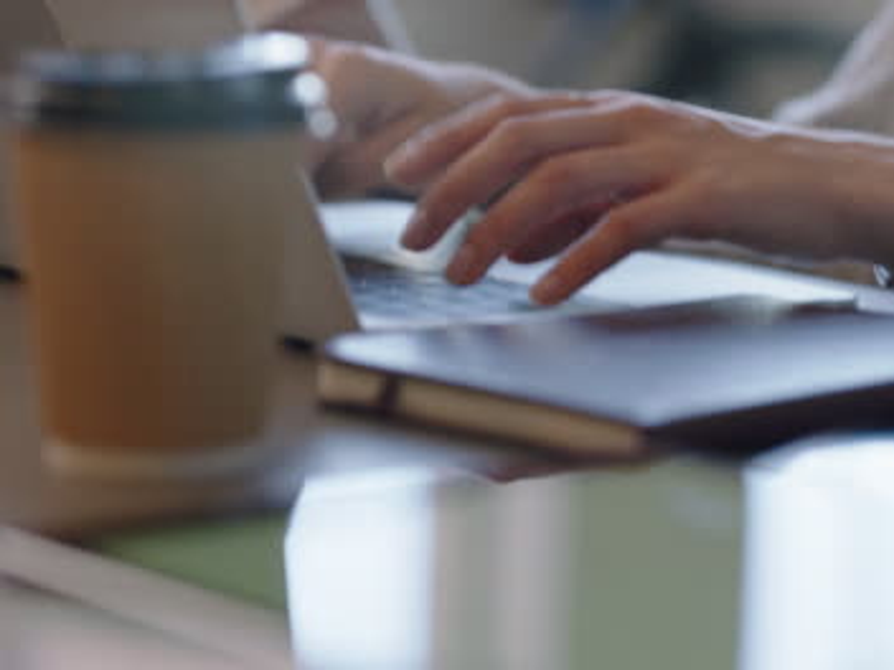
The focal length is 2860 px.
Query: What's the distance from my viewpoint to the coffee cup lid in mm?
Result: 800
Query: What's the spatial distance between the coffee cup lid at x=171, y=87 and the takeaway coffee cup at x=158, y=249 in mm?
Result: 47
Query: What distance separates the takeaway coffee cup from the camera in mm?
Result: 812
